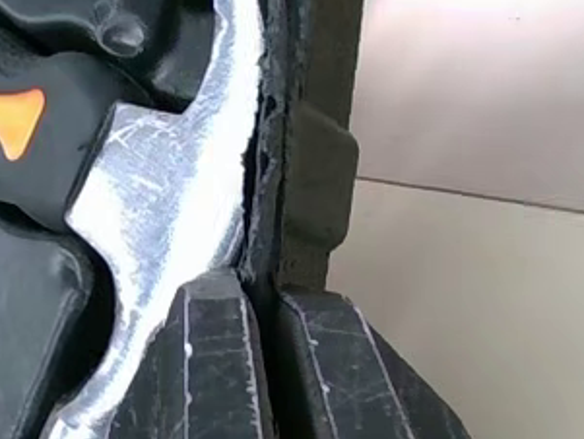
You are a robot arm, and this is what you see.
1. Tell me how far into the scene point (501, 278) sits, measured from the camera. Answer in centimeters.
The camera is 17.7cm from point (501, 278).
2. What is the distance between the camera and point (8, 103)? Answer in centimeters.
Close to 13.8cm.
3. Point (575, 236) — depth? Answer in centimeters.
Looks like 17.9cm.
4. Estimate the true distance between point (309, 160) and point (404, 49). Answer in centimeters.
Around 15.2cm, point to point.
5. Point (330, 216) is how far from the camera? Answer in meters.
About 0.115m from the camera.
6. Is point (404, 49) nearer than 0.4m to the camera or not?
yes
